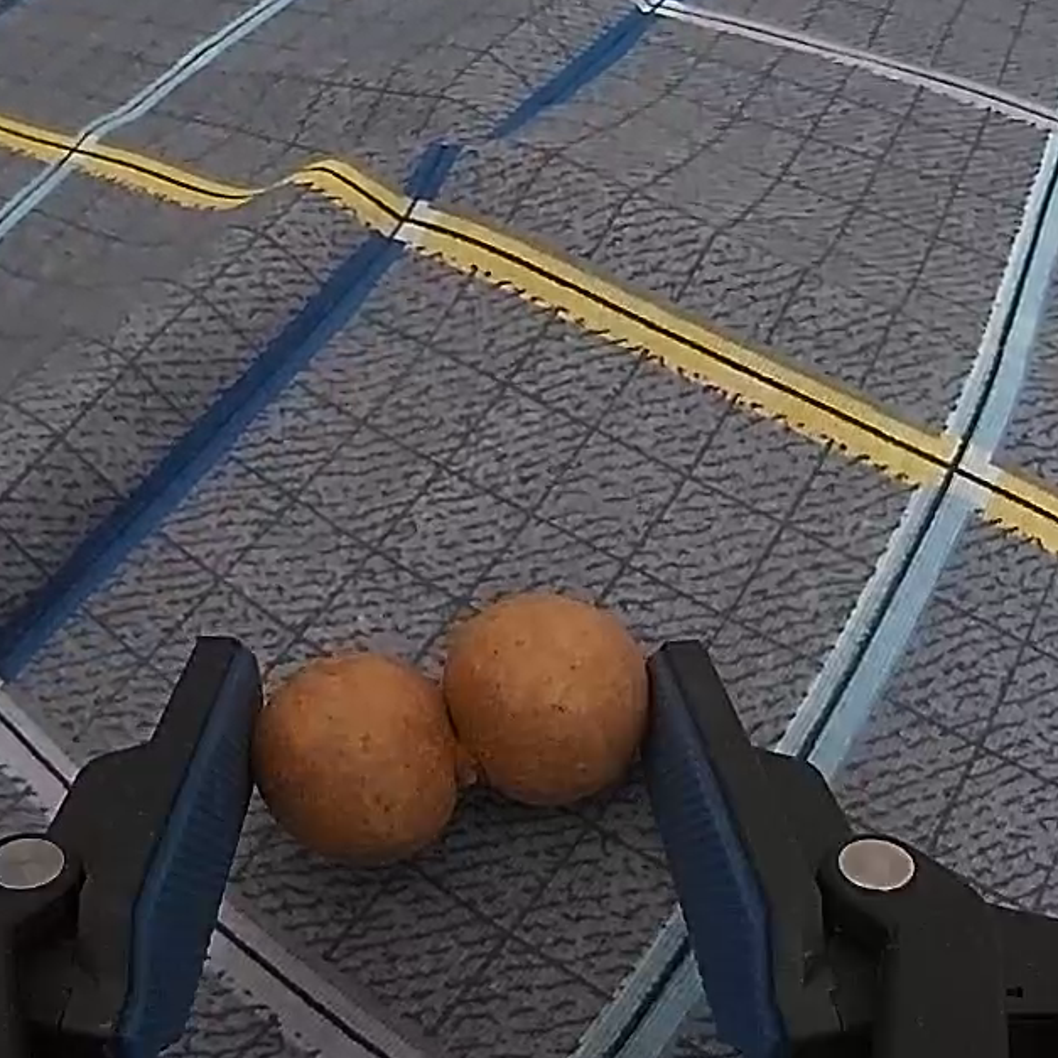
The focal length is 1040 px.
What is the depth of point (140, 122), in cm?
24.2
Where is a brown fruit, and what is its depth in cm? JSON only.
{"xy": [547, 677], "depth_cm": 11.0}
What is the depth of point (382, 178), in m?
0.206
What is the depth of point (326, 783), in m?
0.106
